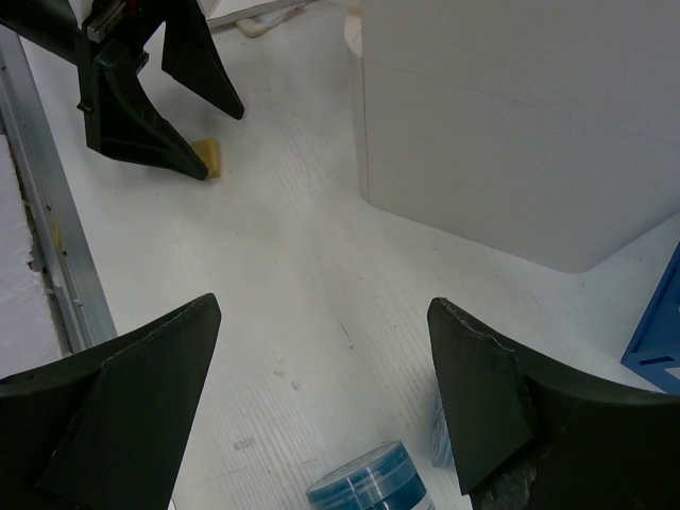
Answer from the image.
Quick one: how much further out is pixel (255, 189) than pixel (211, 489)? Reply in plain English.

In this image, pixel (255, 189) is behind pixel (211, 489) by roughly 76 millimetres.

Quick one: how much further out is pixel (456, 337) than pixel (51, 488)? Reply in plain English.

In this image, pixel (456, 337) is behind pixel (51, 488) by roughly 50 millimetres.

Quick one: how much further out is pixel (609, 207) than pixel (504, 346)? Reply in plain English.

In this image, pixel (609, 207) is behind pixel (504, 346) by roughly 123 millimetres.

